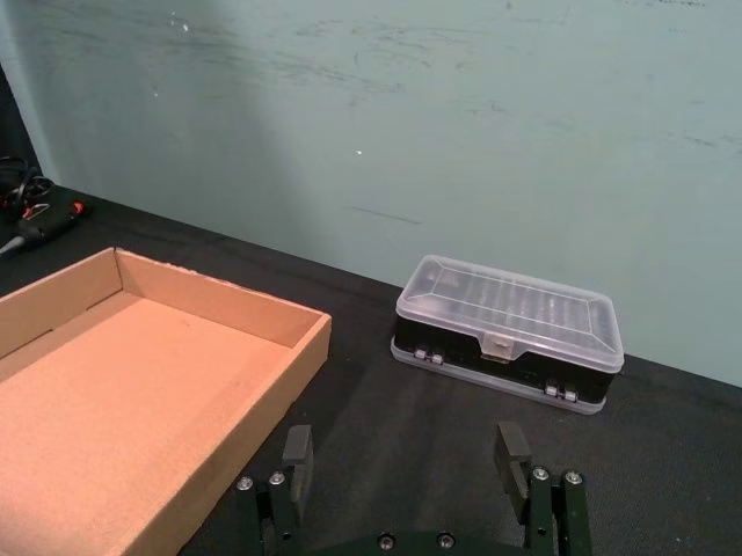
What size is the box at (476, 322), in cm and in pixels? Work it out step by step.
Physical span ≈ 15.3 cm
Opposite edges: (397, 301), (622, 362)
Span in pixels = √((622 − 397)² + (362 − 301)²) = 233 px
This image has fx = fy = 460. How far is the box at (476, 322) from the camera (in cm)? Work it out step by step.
Distance = focal length × physical span / span in pixels = 460 × 15.3 / 233 = 30.2 cm
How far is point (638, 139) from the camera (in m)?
0.537
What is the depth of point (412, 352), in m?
0.340
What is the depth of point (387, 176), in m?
0.692
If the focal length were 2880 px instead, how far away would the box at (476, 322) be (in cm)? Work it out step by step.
Distance = focal length × physical span / span in pixels = 2880 × 15.3 / 233 = 189.1 cm
